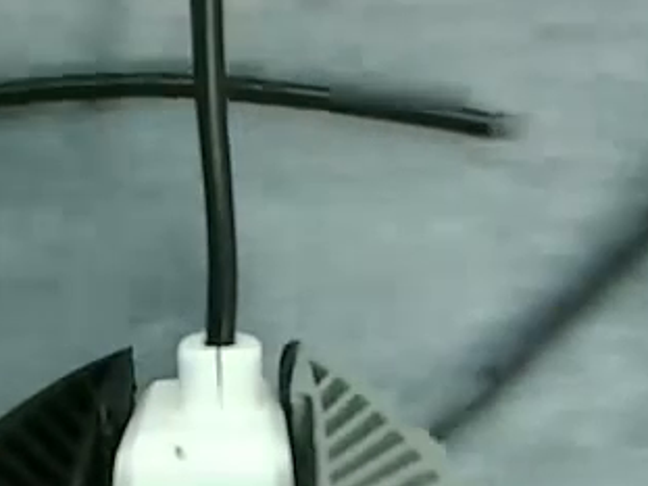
Which is nearest the camera out of the surface at 469,355 and the surface at 201,384?
Answer: the surface at 201,384
Distance of the surface at 192,124 from the lens? No need to be exact.
Answer: 13 cm
Camera-to-surface at 261,278 range? No need to be exact.
Answer: 14 cm
